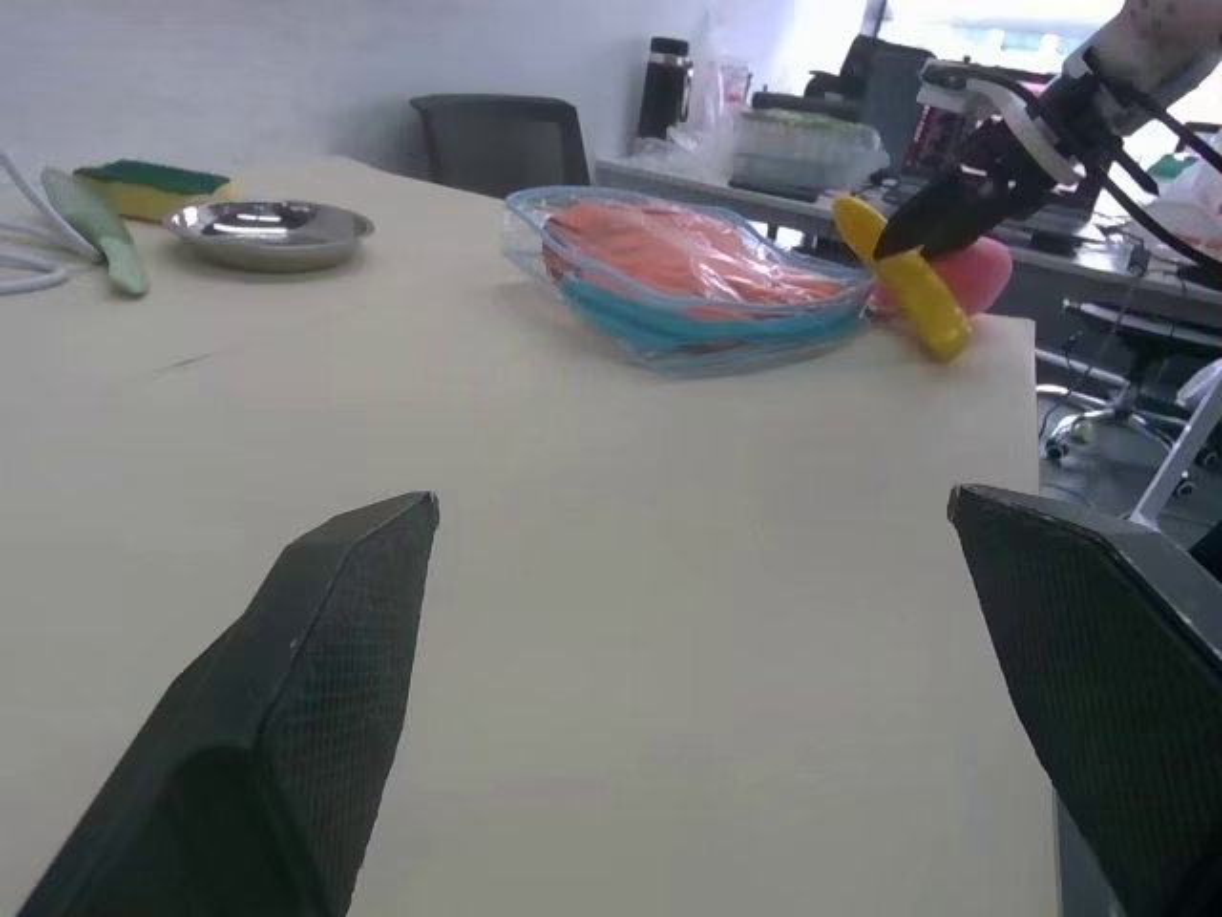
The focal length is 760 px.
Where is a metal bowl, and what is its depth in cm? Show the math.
Pixel: (201, 224)
Opposite edges: (180, 236), (363, 236)
Size in the image = 363 - 180 = 183 px
True size: about 12.3 cm
Distance from the camera = focal length * true size / size in the image = 760 * 12.3 / 183 = 51.1 cm
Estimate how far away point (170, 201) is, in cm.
54.9
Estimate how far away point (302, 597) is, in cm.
6.8
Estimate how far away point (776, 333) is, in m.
0.469
